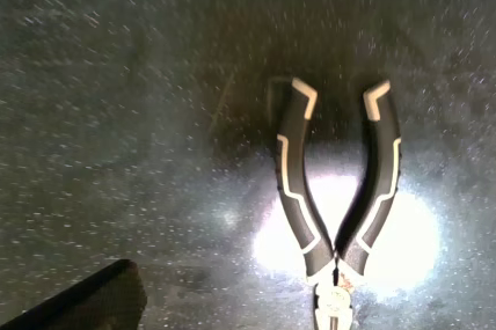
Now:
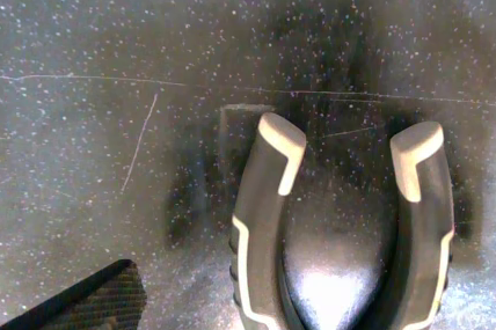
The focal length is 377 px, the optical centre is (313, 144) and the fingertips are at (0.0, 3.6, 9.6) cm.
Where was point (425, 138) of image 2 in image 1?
[380, 85]
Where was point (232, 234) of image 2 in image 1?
[277, 146]
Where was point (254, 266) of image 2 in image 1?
[291, 162]
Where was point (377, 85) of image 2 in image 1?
[353, 64]
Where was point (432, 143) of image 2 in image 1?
[384, 87]
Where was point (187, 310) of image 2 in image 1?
[245, 208]
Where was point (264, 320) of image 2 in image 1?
[297, 196]
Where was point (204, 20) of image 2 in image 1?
[260, 31]
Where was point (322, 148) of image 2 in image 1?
[325, 102]
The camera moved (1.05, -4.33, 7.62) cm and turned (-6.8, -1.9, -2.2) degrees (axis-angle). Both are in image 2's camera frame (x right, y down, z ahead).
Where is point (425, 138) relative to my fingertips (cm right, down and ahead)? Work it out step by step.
Same point in image 1: (380, 85)
Lens distortion: small
With the camera's turn undone = (380, 85) rotated by (6.8, 1.9, 2.2) degrees = (398, 40)
Shift in y = 40 - 138 = -98 px
Pixels from centre = 40 - 144 = -104 px
Depth = (focal length * move down - pixels from centre * move ahead) / shift = (377 * (-4.33) - (-104) * 7.62) / (-98) = (-1632.41 - (-792.48)) / (-98) = -839.93 / (-98) = 8.6 cm
Right of the camera = (x - centre x) * depth / focal length = (425 - 313) * 8.6 / 377 = 2.6 cm
Down from the camera = (y - centre y) * depth / focal length = (138 - 144) * 8.6 / 377 = -0.1 cm
From the fingertips = (right, down, depth) - fingertips = (2.6, -0.1, 8.6) - (0.0, 3.6, 9.6) = (2.6, -3.7, -1.0) cm
Between the fingers? no
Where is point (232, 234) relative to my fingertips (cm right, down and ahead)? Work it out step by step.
Same point in image 1: (277, 146)
Lens distortion: small
With the camera's turn undone = (277, 146) rotated by (6.8, 1.9, 2.2) degrees = (290, 100)
Shift in y = 100 - 234 = -134 px
Pixels from centre = 100 - 144 = -44 px
Depth = (focal length * move down - pixels from centre * move ahead) / shift = (377 * (-4.33) - (-44) * 7.62) / (-134) = (-1632.41 - (-335.28)) / (-134) = -1297.13 / (-134) = 9.7 cm
Right of the camera = (x - centre x) * depth / focal length = (232 - 313) * 9.7 / 377 = -2.1 cm
Down from the camera = (y - centre y) * depth / focal length = (234 - 144) * 9.7 / 377 = 2.3 cm
From the fingertips = (right, down, depth) - fingertips = (-2.1, 2.3, 9.7) - (0.0, 3.6, 9.6) = (-2.1, -1.3, 0.1) cm
Between the fingers? maybe
